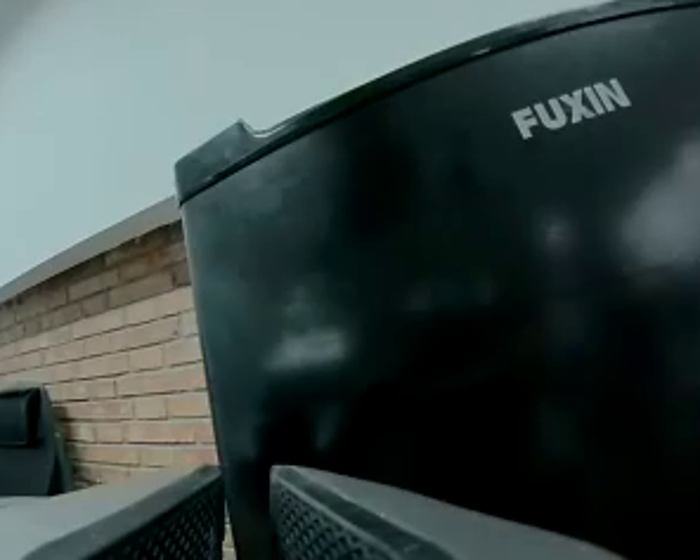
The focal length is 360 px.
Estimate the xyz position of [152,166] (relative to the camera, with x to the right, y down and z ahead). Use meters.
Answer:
(-0.387, -0.237, 0.631)

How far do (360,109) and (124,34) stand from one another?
0.994m

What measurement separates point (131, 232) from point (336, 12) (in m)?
0.618

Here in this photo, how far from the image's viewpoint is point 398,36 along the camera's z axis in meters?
0.539

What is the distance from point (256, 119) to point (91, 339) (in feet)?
2.375

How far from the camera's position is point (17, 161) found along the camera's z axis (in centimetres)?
79.6

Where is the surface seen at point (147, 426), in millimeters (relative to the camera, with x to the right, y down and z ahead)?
(-459, 351, 709)

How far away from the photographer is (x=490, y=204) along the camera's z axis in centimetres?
13.7

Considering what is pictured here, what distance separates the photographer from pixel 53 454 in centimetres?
63.7

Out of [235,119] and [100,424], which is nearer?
[235,119]

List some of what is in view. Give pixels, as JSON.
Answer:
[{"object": "fridge", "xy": [597, 362]}]

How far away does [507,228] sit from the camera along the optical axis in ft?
0.441

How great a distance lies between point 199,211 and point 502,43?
0.165 metres

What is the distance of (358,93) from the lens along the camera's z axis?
0.156 metres

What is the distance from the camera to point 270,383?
0.148m

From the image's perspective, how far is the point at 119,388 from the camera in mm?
742

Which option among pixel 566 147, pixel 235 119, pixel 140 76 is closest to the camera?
pixel 566 147
